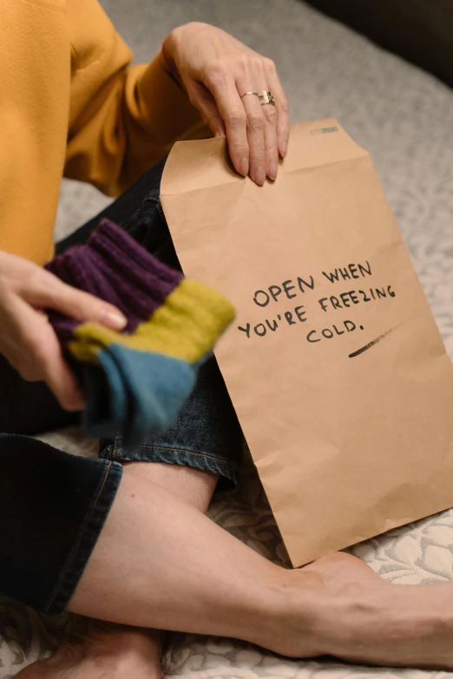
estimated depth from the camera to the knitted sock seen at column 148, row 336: 77.8 cm
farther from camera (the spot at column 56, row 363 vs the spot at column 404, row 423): the spot at column 404, row 423
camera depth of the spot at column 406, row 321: 108.3 cm
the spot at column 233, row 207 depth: 102.2 cm
